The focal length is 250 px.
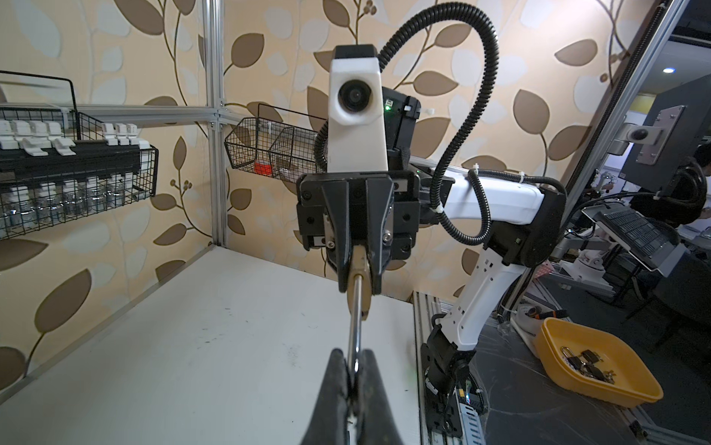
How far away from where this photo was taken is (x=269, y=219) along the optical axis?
88.8cm

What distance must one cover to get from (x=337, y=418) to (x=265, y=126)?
2.582 feet

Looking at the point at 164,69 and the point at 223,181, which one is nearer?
the point at 164,69

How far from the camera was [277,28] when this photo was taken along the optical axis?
668 millimetres

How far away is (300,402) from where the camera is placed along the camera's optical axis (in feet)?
1.631

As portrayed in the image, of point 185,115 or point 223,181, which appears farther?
point 223,181

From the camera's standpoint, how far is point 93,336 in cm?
53.4

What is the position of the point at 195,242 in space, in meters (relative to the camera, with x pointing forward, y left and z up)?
(0.825, 0.530, -0.063)

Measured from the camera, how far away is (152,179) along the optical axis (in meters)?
0.433

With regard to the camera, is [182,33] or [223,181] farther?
[223,181]

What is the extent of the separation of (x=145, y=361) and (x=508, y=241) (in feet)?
2.400

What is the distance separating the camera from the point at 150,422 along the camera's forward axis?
0.423 meters

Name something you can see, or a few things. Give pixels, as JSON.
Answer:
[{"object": "shackle", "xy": [355, 324]}]

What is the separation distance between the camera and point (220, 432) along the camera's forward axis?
43.1 cm

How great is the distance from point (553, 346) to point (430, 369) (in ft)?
1.150

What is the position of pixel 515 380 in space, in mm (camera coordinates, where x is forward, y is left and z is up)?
(638, -405, -375)

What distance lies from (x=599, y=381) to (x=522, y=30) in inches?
33.23

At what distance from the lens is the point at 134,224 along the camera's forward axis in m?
0.601
